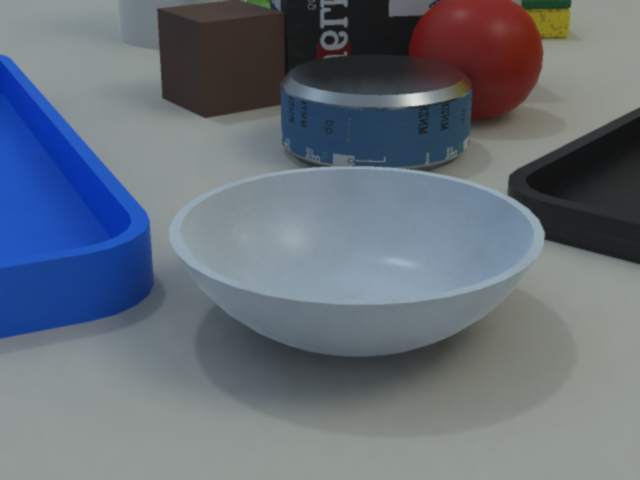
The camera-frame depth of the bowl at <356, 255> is 35.8 centimetres.
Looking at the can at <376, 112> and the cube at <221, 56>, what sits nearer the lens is the can.
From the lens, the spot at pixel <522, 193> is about 39.1 centimetres away.
